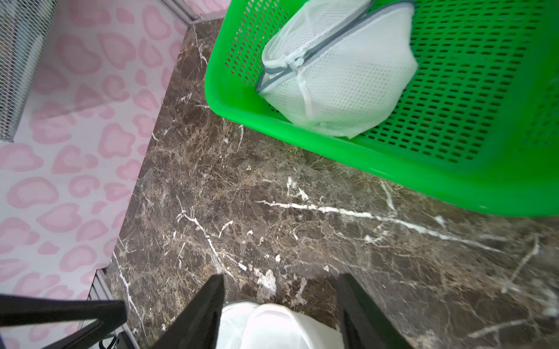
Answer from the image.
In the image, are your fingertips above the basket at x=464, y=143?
no

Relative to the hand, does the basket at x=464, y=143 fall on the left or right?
right

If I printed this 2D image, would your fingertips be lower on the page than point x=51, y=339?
no

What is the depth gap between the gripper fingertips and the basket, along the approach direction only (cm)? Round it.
roughly 13 centimetres

